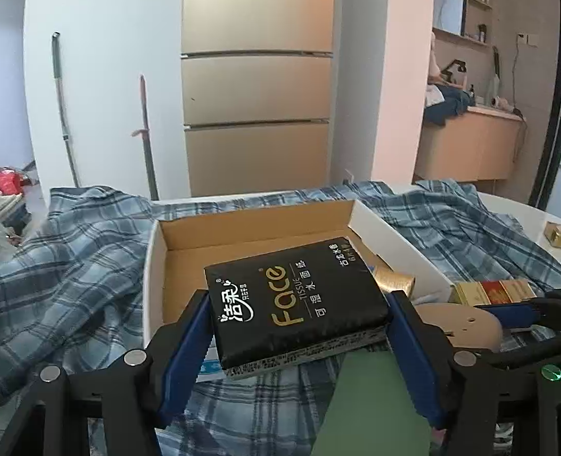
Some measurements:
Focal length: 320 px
How much further away from here is the point at [501, 87] than the gold fridge near [257, 36]? (Unit: m)
by 0.70 meters

Distance from camera to the point at [554, 154]: does it exceed 3 meters?
no

What's the distance to the point at [172, 19] from the camera position? (Unit: m)
About 1.19 meters.

Find the distance between the point at [148, 75] and the camera. (Unit: m)
Somewhere near 1.30 meters.

